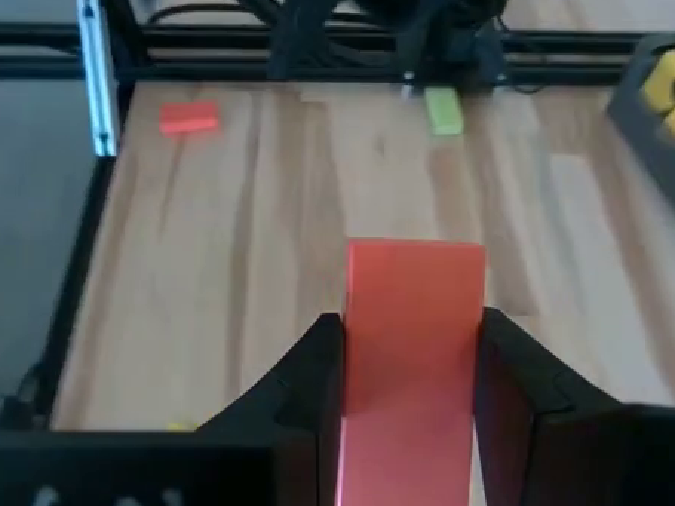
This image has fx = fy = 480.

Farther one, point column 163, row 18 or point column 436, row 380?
point column 163, row 18
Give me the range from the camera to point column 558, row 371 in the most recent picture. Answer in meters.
approximately 0.074 meters
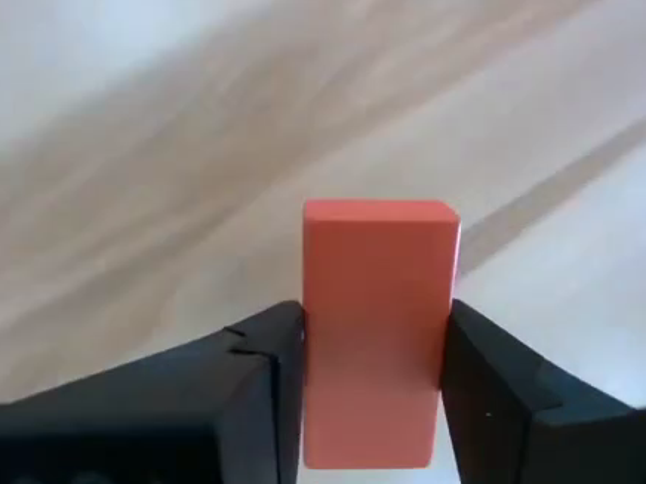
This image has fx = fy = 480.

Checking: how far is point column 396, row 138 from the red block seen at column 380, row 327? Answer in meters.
approximately 0.065 meters
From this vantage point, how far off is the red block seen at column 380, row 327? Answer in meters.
approximately 0.099 meters
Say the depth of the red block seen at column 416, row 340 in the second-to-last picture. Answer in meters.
approximately 0.098 meters
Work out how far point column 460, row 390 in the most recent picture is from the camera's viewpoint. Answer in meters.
approximately 0.086 meters
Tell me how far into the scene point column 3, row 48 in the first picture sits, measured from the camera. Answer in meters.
approximately 0.553 meters
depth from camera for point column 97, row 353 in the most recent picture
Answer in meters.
approximately 0.138 meters
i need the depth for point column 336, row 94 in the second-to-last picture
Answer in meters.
approximately 0.552 meters
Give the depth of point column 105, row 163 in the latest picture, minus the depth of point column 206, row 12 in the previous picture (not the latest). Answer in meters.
-0.467 meters
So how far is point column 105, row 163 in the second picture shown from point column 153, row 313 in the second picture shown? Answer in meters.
approximately 0.044 meters
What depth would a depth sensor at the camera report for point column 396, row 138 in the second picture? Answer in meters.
approximately 0.142 meters
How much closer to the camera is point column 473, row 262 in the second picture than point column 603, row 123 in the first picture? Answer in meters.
0.390 meters
